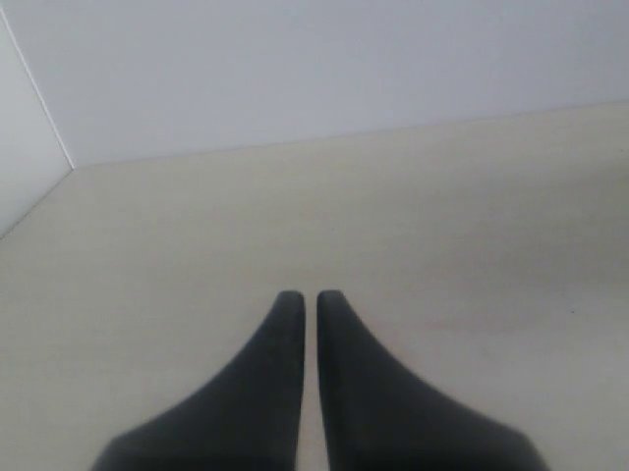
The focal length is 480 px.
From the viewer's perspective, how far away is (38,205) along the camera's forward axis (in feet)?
2.123

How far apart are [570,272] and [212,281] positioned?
0.996 feet

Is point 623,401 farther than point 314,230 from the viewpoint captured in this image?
No

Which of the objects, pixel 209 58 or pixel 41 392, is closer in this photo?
pixel 41 392

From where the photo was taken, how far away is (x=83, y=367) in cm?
38.1

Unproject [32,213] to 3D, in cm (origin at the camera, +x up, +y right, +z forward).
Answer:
(0.0, -36.1, 63.0)

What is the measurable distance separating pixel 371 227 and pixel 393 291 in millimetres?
98

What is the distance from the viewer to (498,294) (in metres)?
0.379

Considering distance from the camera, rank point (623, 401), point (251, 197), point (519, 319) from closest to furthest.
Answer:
1. point (623, 401)
2. point (519, 319)
3. point (251, 197)

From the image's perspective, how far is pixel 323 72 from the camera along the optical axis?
2.031ft

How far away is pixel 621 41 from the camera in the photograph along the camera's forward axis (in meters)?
0.581

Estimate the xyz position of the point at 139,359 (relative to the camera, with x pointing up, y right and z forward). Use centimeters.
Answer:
(-11.4, -13.5, 37.9)

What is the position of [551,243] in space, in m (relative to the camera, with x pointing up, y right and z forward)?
(-0.026, 0.206, 0.420)

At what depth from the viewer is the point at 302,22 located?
0.582 m

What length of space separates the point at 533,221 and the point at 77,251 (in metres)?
0.469

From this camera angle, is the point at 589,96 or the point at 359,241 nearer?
the point at 359,241

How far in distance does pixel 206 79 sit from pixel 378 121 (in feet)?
0.769

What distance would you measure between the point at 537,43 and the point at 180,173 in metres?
0.481

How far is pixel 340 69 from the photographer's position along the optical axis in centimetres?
61.6

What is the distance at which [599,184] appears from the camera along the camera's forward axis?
0.482 metres

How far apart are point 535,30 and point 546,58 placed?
0.130 ft

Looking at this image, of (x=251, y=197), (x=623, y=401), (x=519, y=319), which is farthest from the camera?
(x=251, y=197)

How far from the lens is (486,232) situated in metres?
0.447
